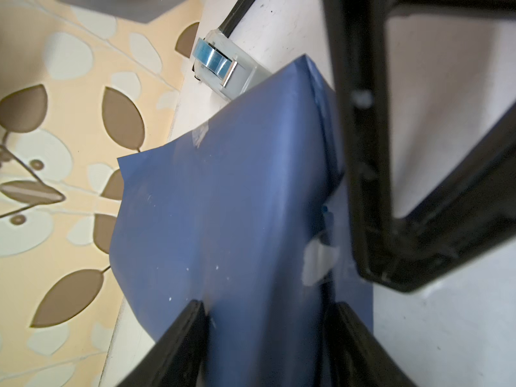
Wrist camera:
Prompt: Gripper vs the slate-blue wrapping paper sheet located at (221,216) in the camera picture: move up or move down to point straight at it?
Response: Up.

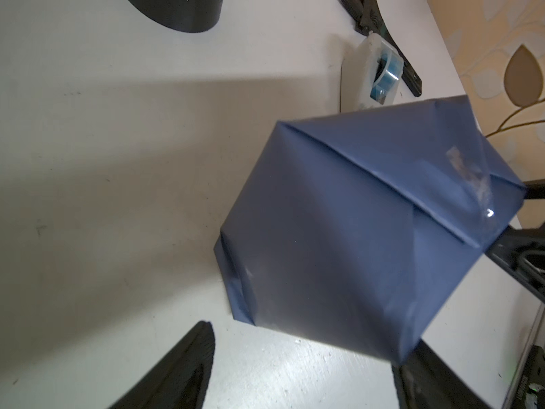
Prompt: Gripper vs the slate-blue wrapping paper sheet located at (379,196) in the camera picture: move up or move down to point straight at it?
Response: Up.

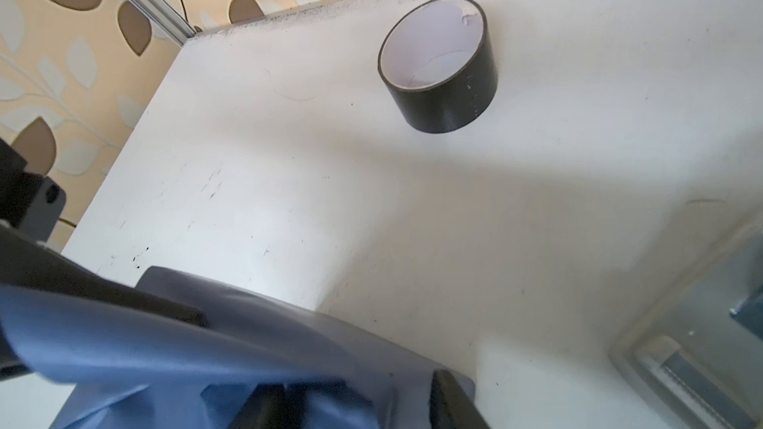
Prompt: Gripper vs the black tape roll in the camera picture: move up or move down to point straight at it?
Response: Up.

